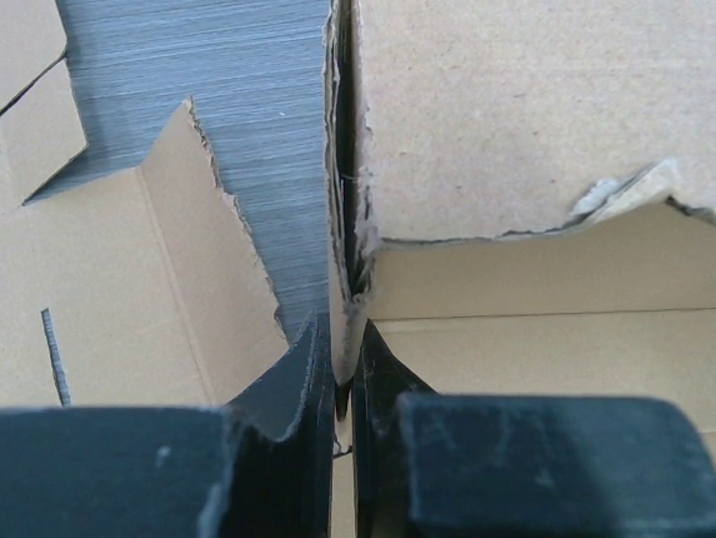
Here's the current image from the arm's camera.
Determine the distance from the surface at (x=245, y=249) to the surface at (x=275, y=220). [cm] Answer in JSON.
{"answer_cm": 3}
Can you measure the surface at (x=506, y=148) to the surface at (x=245, y=80)? [cm] Answer in JSON.
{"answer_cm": 24}
how far the surface at (x=313, y=98) from the surface at (x=334, y=484)
[cm] Answer in JSON.
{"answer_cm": 21}
What's the z-distance of the surface at (x=506, y=148) from the camera? [cm] Answer in JSON.
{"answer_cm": 8}
Which is nearer to us in this shot, the surface at (x=334, y=484) or the surface at (x=313, y=98)? Answer in JSON.
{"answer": "surface at (x=334, y=484)"}
